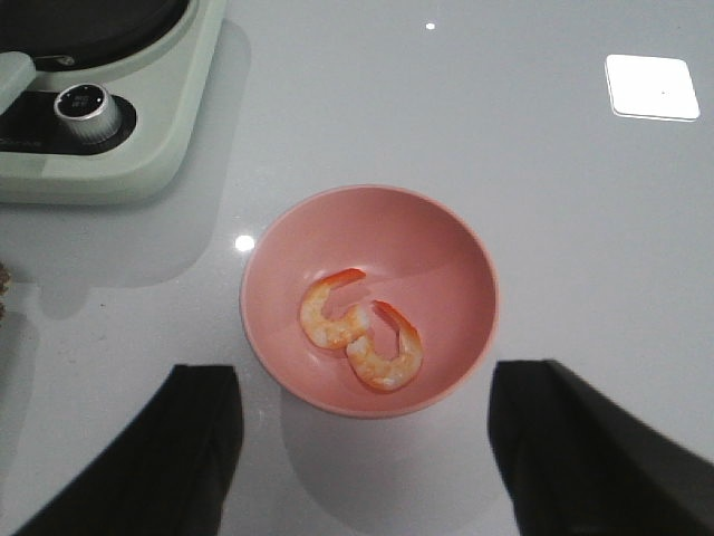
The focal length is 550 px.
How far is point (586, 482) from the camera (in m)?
0.08
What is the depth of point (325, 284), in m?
0.34
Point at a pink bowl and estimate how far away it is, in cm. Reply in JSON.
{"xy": [425, 262], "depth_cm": 33.5}
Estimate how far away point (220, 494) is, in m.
0.09
